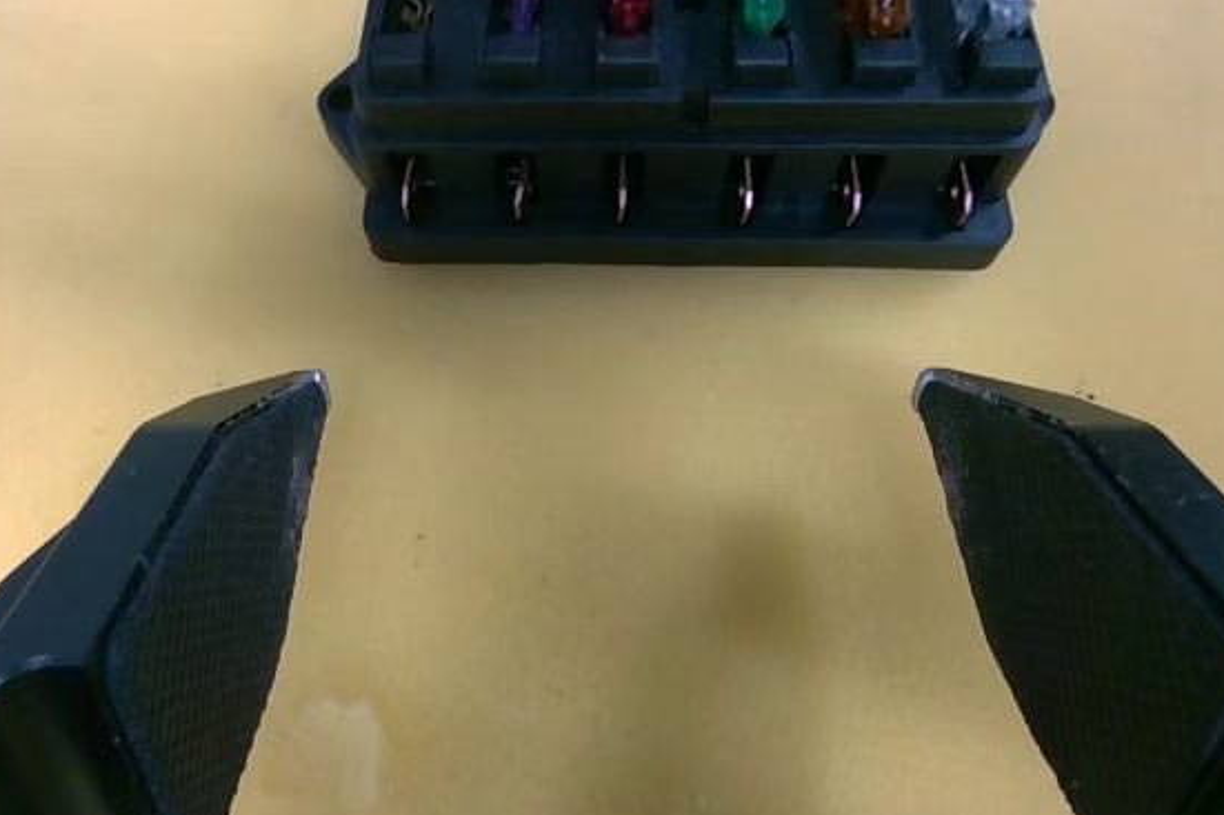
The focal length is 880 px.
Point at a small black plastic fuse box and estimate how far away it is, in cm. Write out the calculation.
Position in the image: (816, 143)
Edge pixels: (327, 87), (1049, 87)
Apparent size = 1049 - 327 = 722 px
True size ≈ 10.1 cm
Distance = focal length · true size / apparent size = 880 · 10.1 / 722 = 12.3 cm
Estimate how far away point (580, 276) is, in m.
0.13
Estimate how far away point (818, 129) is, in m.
0.11
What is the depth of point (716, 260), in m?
0.13
